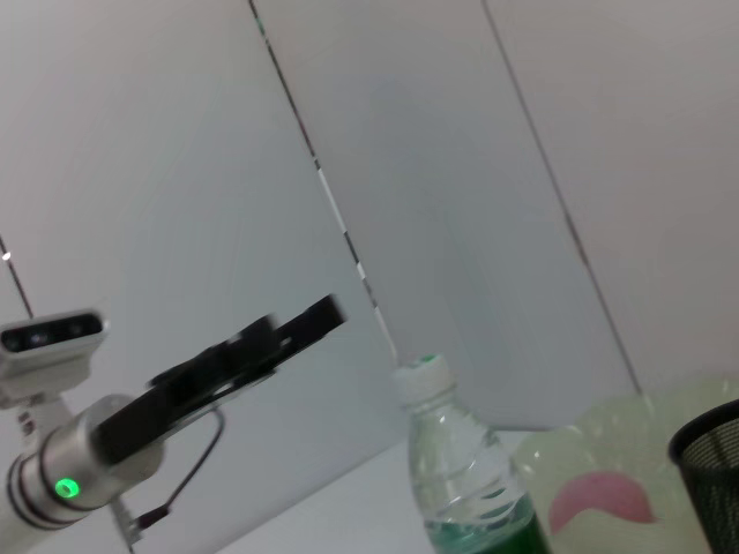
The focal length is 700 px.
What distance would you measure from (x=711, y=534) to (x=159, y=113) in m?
0.787

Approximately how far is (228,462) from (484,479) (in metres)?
0.573

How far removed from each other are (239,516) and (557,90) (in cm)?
62.1

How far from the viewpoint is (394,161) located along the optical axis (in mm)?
835

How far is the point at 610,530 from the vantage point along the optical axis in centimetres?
39.5

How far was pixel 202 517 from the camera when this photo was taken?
2.800ft

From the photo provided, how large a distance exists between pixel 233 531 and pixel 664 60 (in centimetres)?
70.2

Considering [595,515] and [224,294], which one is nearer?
[595,515]

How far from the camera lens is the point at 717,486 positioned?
0.977 ft

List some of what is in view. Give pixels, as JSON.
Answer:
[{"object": "pink peach", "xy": [601, 502]}]

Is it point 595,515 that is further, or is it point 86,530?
point 86,530

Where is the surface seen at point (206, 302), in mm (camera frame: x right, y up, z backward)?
(-217, -31, -888)

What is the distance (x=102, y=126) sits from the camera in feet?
2.820

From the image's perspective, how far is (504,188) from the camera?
0.700 m

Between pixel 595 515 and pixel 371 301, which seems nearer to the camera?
pixel 595 515

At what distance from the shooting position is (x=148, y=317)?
85.7 centimetres

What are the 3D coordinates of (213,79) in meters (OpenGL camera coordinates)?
(-0.217, 0.264, -0.928)

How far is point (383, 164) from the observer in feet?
2.805
